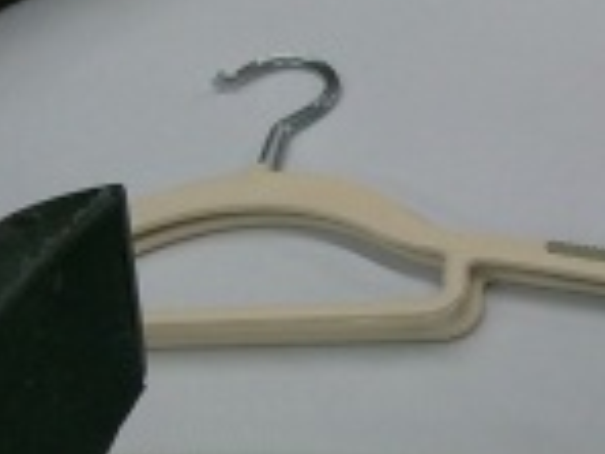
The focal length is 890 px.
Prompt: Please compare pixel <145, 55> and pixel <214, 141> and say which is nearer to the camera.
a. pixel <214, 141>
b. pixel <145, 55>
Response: a

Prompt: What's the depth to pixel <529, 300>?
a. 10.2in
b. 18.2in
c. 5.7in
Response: a

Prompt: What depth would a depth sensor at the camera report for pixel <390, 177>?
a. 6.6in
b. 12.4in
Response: b

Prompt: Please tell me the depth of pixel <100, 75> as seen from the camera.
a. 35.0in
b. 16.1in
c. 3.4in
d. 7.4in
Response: b

